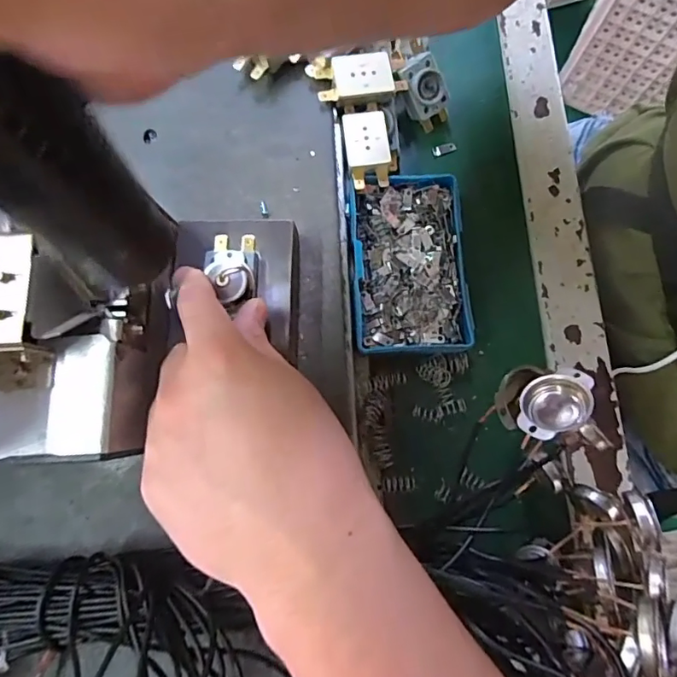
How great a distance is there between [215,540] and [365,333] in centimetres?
15.5

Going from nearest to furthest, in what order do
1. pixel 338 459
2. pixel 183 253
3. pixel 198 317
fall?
pixel 338 459
pixel 198 317
pixel 183 253

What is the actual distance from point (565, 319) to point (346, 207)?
0.160 meters

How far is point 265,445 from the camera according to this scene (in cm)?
19.4

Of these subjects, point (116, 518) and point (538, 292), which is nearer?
point (116, 518)

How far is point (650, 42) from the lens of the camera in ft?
2.751

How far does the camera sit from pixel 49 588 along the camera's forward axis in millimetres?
264

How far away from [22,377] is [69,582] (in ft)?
0.348

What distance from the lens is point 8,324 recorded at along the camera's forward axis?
205 millimetres

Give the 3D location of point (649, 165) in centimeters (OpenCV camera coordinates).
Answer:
(21.9, -12.3, 33.5)

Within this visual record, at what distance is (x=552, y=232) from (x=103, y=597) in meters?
0.326

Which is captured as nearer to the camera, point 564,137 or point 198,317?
point 198,317

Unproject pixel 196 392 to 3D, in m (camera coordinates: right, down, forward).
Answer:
(-0.054, 0.019, 0.206)

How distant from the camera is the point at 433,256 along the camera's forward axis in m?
0.325

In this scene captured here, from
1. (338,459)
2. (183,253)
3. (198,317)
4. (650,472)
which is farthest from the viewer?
(650,472)

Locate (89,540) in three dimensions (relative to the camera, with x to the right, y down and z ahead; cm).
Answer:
(-13.1, 10.4, 29.6)

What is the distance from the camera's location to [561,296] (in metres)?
0.328

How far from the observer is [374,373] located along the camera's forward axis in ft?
1.049

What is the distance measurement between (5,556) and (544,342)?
1.085ft

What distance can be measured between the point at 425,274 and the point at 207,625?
0.217 m

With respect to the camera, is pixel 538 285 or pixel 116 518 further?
pixel 538 285

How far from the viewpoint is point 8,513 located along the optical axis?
0.304 metres

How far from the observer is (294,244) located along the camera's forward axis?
0.945 ft
